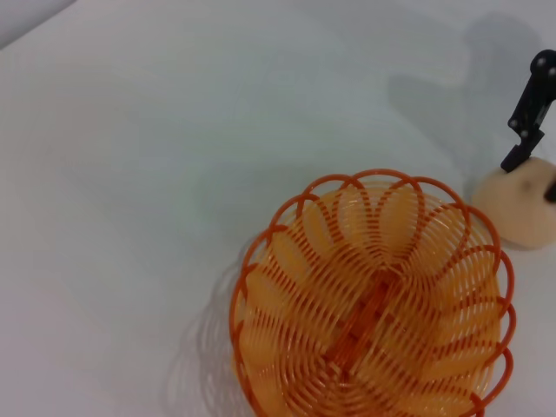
3D distance between the spot at pixel column 179, row 319 and the spot at pixel column 135, row 24 (mm) = 275
point-to-point distance the spot at pixel column 19, row 62–the pastry at column 512, row 209 (mm) = 387
depth at the spot at pixel column 36, row 24 (mm) = 461
farther-by the spot at pixel column 420, row 175 vs the spot at pixel column 179, row 319 (mm) = 75
camera-to-pastry at column 512, row 209 distance (mm) = 350
the spot at pixel column 229, row 168 observed depth (mm) = 387
the spot at pixel column 19, row 62 z distance from camera (mm) = 428
closer to camera (the spot at pixel column 131, row 139 vs the spot at pixel column 135, row 24) = spot at pixel column 131, row 139
